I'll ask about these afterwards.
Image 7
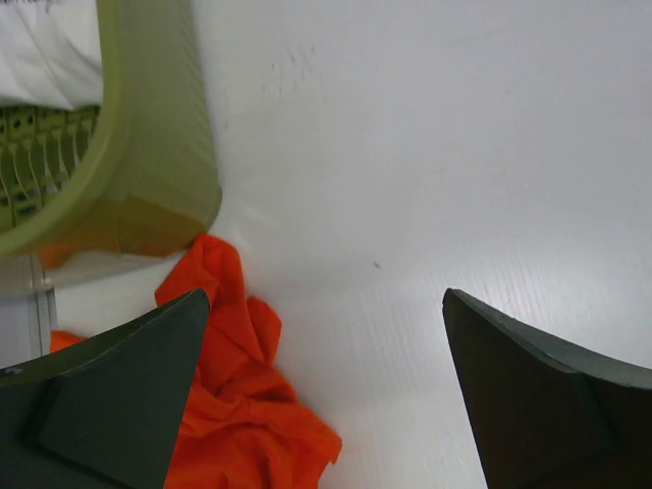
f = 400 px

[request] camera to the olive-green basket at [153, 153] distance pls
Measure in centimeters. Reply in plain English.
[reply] Around 23.1 centimeters.
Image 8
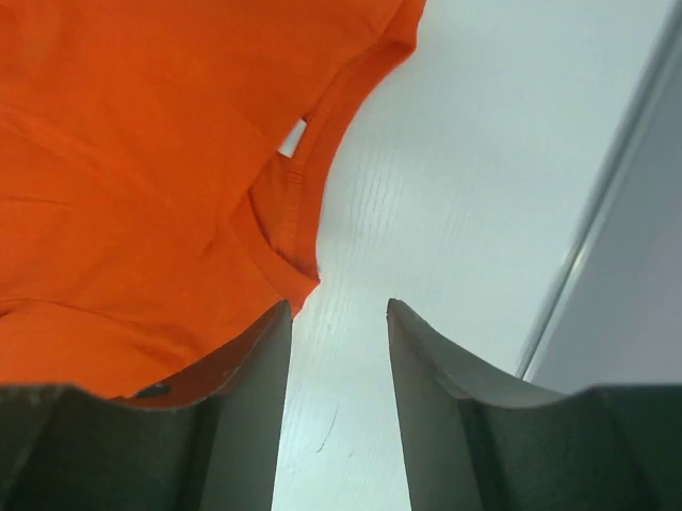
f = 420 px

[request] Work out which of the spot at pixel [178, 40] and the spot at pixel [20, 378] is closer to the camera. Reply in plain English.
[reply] It looks like the spot at pixel [178, 40] is nearer.
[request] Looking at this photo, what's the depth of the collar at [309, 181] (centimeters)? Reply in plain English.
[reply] Somewhere near 28.6 centimeters.
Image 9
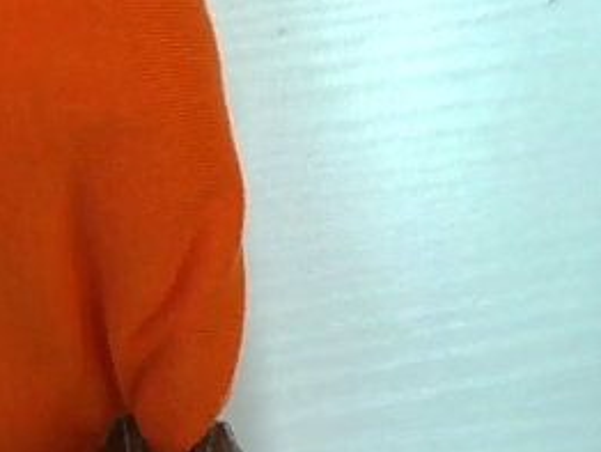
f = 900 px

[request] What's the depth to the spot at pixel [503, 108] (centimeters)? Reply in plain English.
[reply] I'd say 19.8 centimeters.
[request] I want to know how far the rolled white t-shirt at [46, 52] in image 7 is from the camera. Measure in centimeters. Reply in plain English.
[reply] It's about 32.1 centimeters away.
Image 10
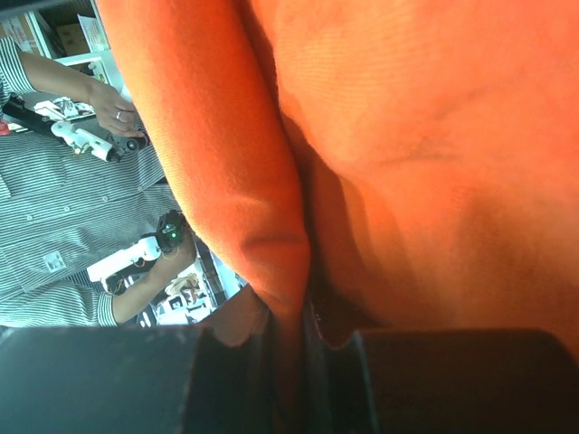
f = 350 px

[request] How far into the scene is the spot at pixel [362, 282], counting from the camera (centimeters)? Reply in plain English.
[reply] It's roughly 10.0 centimeters from the lens.
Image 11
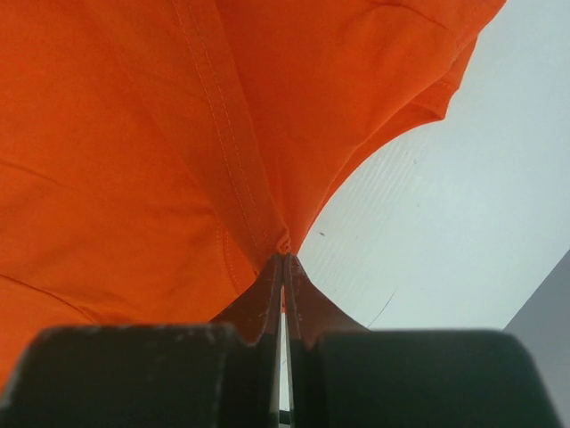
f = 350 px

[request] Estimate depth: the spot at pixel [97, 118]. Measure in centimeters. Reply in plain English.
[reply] That's 19.3 centimeters.
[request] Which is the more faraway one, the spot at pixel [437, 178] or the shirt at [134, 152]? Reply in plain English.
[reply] The spot at pixel [437, 178], it's more distant.
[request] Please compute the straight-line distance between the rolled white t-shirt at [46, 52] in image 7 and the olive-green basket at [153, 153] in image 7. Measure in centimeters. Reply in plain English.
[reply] Looks like 18.8 centimeters.
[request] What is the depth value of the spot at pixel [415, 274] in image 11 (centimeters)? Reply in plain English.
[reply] Estimated at 28.4 centimeters.
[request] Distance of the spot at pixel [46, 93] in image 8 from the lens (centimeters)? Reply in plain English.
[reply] Close to 25.8 centimeters.
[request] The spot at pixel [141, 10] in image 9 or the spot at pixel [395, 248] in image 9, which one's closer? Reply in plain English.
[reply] It looks like the spot at pixel [141, 10] in image 9 is nearer.
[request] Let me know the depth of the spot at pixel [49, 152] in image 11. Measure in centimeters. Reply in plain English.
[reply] 19.4 centimeters.
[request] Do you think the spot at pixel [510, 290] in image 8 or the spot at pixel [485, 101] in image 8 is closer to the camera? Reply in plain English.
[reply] The spot at pixel [485, 101] in image 8, by the look of it.
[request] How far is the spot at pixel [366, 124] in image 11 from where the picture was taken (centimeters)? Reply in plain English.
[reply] Depth: 20.3 centimeters.
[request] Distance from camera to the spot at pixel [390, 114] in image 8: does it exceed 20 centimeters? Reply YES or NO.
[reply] YES
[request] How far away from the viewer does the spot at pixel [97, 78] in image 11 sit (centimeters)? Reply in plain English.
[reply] It's 18.6 centimeters away.
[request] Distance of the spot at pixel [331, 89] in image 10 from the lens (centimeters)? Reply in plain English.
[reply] It's roughly 8.1 centimeters from the lens.
